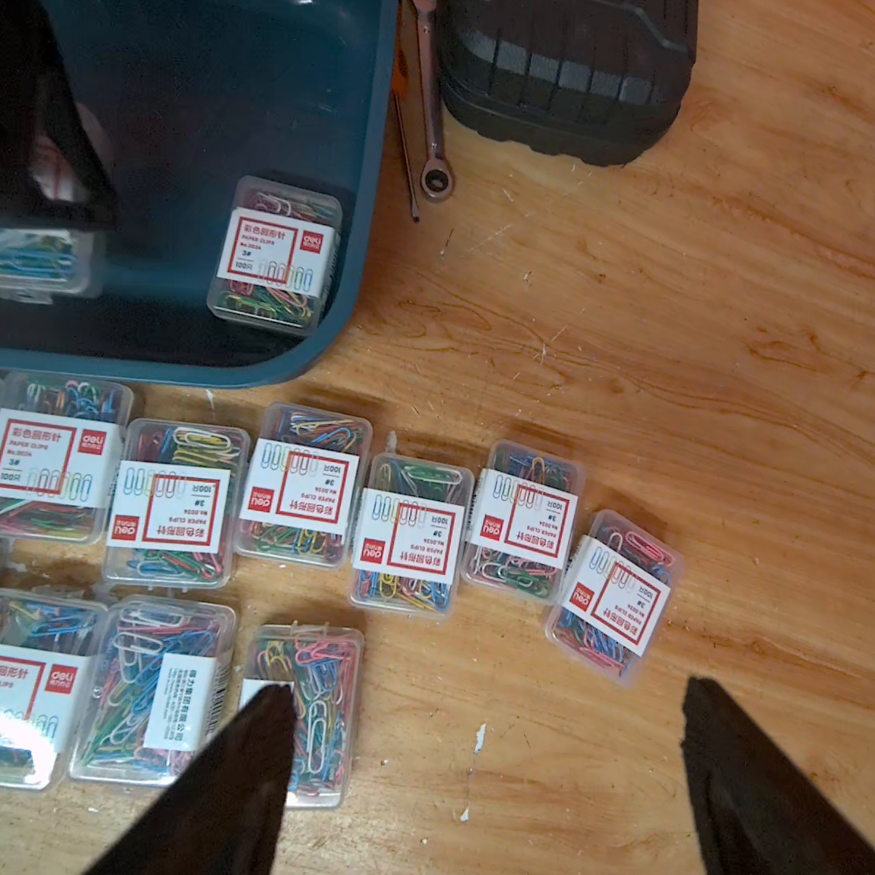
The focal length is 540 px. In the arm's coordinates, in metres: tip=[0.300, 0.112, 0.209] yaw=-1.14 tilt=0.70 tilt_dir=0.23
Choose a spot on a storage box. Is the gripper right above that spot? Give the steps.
Storage box: at (236, 62)
Spot straight below the gripper: (433, 600)
Error right in the picture ≈ -0.121 m
Error up in the picture ≈ 0.273 m
Picture right, in the arm's axes = (cos(yaw), sin(yaw)) = (cos(-1.14), sin(-1.14)) = (0.418, -0.909)
Picture up, in the arm's axes = (-sin(yaw), cos(yaw)) = (0.909, 0.418)
Move = error right × picture right + error up × picture up = -0.121 × (0.418, -0.909) + 0.273 × (0.909, 0.418) = (0.198, 0.224) m
New position = tip + move = (0.300, 0.112) + (0.198, 0.224) = (0.498, 0.336) m
Distance to move = √(0.198² + 0.224²) = 0.299 m
Lined up (within 0.02 m)? 0.299 ≥ 0.02, so no
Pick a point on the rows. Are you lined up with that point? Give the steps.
Rows: at (174, 503)
Spot straight below the gripper: (433, 600)
Error right in the picture ≈ -0.119 m
Error up in the picture ≈ 0.040 m
Picture right, in the arm's axes = (cos(yaw), sin(yaw)) = (cos(-1.14), sin(-1.14)) = (0.418, -0.909)
Picture up, in the arm's axes = (-sin(yaw), cos(yaw)) = (0.909, 0.418)
Move = error right × picture right + error up × picture up = -0.119 × (0.418, -0.909) + 0.040 × (0.909, 0.418) = (-0.013, 0.125) m
New position = tip + move = (0.300, 0.112) + (-0.013, 0.125) = (0.287, 0.237) m
Distance to move = √((-0.013)² + 0.125²) = 0.126 m
Lined up (within 0.02 m)? 0.126 ≥ 0.02, so no
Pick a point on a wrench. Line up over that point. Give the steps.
Wrench: at (427, 78)
Spot straight below the gripper: (433, 600)
Error right in the picture ≈ -0.013 m
Error up in the picture ≈ 0.279 m
Picture right, in the arm's axes = (cos(yaw), sin(yaw)) = (cos(-1.14), sin(-1.14)) = (0.418, -0.909)
Picture up, in the arm's axes = (-sin(yaw), cos(yaw)) = (0.909, 0.418)
Move = error right × picture right + error up × picture up = -0.013 × (0.418, -0.909) + 0.279 × (0.909, 0.418) = (0.248, 0.128) m
New position = tip + move = (0.300, 0.112) + (0.248, 0.128) = (0.548, 0.240) m
Distance to move = √(0.248² + 0.128²) = 0.279 m
Lined up already (within 0.02 m)? 0.279 ≥ 0.02, so no
